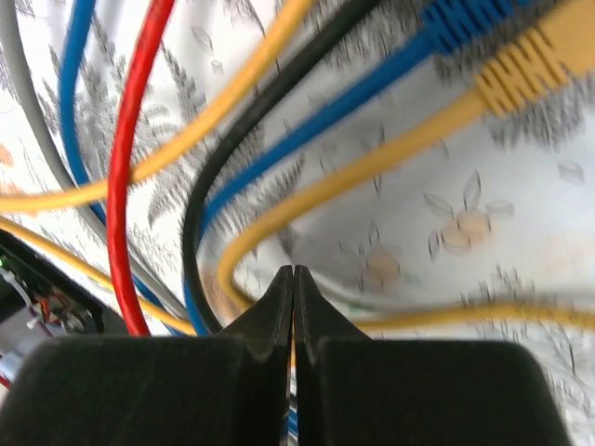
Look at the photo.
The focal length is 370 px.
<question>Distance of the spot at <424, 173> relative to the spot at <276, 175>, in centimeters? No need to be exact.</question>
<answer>5 cm</answer>
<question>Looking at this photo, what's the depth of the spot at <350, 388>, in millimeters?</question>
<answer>31 mm</answer>
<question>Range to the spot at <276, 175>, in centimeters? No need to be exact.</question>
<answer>14 cm</answer>
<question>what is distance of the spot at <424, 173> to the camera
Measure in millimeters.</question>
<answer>110 mm</answer>
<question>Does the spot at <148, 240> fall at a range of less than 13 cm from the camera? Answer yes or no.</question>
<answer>No</answer>
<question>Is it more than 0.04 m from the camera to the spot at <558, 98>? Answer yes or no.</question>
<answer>Yes</answer>
